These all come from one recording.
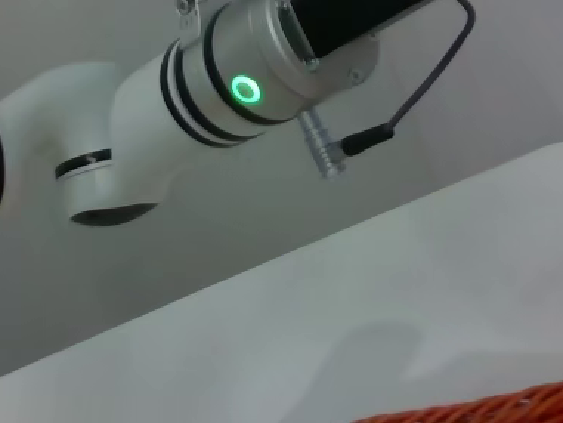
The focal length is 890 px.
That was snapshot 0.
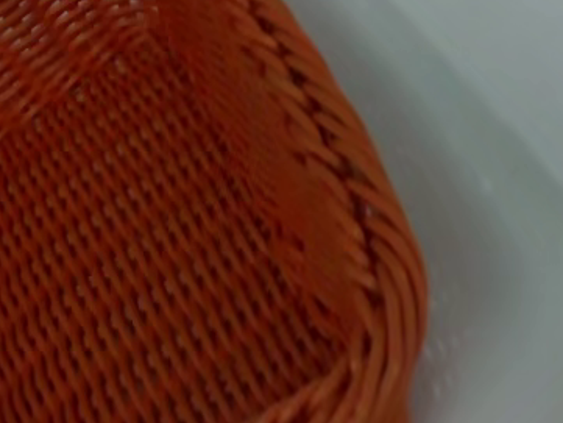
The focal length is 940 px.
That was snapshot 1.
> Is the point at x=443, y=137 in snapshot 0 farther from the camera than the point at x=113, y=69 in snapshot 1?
yes
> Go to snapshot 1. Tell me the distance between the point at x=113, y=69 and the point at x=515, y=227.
19.0 centimetres
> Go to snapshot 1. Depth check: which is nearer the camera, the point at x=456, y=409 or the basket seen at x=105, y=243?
the point at x=456, y=409
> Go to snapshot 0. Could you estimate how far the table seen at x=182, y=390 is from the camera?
65.6 centimetres
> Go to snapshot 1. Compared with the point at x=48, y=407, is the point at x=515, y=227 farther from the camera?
no
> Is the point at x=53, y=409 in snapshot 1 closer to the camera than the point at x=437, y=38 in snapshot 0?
yes
